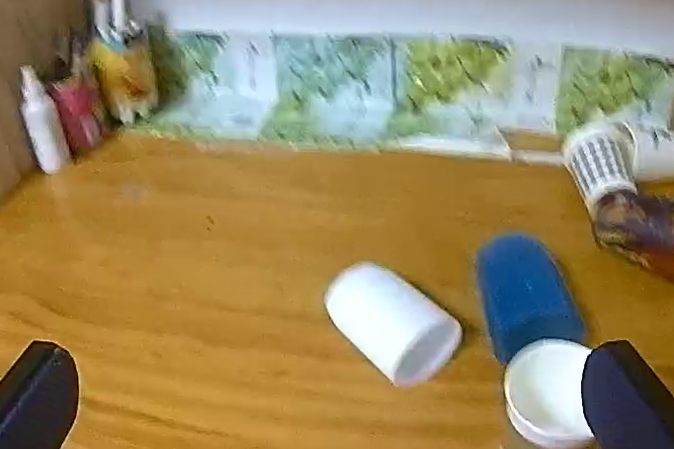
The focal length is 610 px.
Sweeping the white cup located at (390, 323) farther from the blue cup located at (524, 295): fingers go on which side of the white cup located at (390, 323), left or right, in the camera view? Answer: Right
Looking at the front of a transparency of this image, is the brown paper cup located at (545, 405) on the left or right of the white cup located at (390, 323)? Answer: Right
Trading the positions of the dark patterned cup located at (656, 236) and the blue cup located at (524, 295), which of them, the dark patterned cup located at (656, 236) or the blue cup located at (524, 295), moves to the right? Answer: The blue cup
Within the frame, could more equal-width items be lined up side by side to the left of the brown paper cup located at (545, 405) than to its right? Answer: Yes
